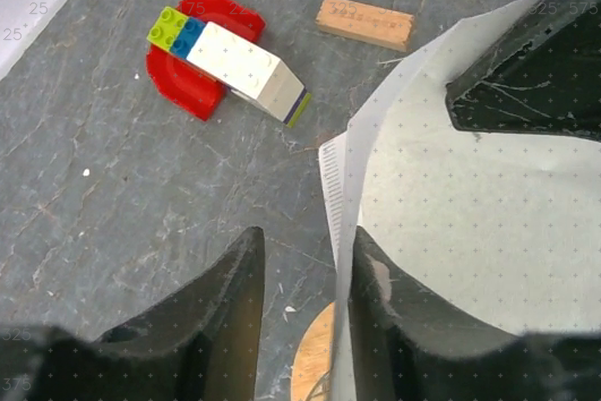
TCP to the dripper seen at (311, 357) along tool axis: 0.013 meters
